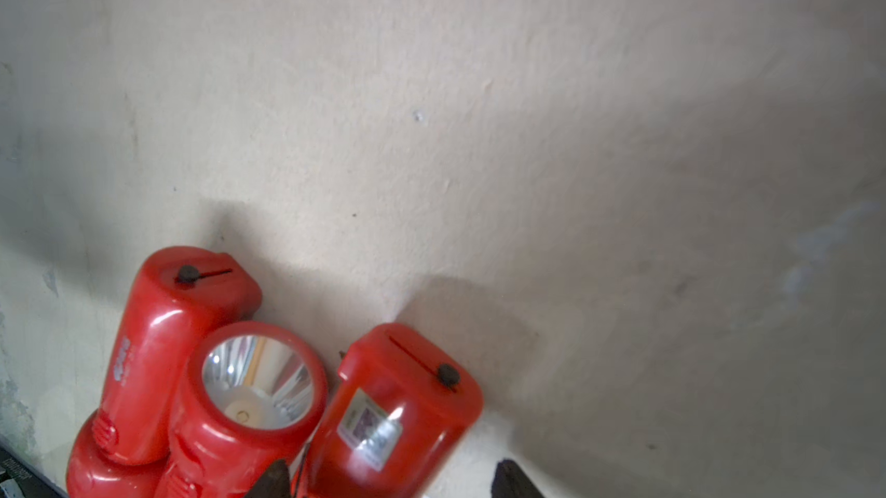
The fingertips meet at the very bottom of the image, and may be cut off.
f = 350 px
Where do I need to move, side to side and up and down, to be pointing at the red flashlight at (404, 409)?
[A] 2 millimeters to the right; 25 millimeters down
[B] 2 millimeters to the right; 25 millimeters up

[B] 2 millimeters to the right; 25 millimeters up

